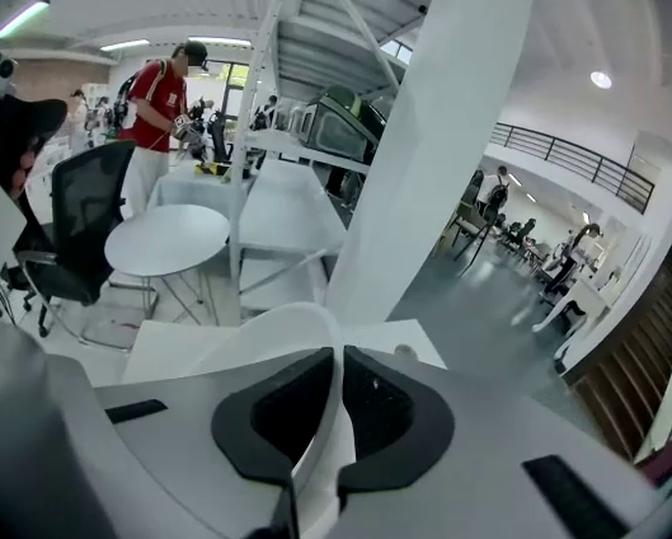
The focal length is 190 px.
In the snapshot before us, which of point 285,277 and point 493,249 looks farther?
point 493,249

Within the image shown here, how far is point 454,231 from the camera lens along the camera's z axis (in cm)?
260.2

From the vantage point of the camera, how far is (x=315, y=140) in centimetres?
58.3

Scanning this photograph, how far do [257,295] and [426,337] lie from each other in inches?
37.96

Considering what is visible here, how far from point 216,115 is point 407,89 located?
2.465 m

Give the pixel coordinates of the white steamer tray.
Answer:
(263, 342)

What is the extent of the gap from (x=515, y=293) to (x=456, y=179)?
278.6 centimetres

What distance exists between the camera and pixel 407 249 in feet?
2.068

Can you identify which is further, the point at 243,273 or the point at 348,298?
the point at 243,273

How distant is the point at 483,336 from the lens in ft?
4.581

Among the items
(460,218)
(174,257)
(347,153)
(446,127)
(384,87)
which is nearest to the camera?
(446,127)

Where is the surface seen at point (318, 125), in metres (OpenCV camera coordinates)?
(-0.063, -0.492, 0.551)

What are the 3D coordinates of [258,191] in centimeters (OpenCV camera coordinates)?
(-54.8, -54.4, 122.7)

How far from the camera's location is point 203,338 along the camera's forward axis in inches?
11.61

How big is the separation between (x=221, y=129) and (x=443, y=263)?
326.2 cm

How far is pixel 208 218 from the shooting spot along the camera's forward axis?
2.436 ft

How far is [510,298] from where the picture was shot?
1982 mm

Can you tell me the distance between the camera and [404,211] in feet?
1.735
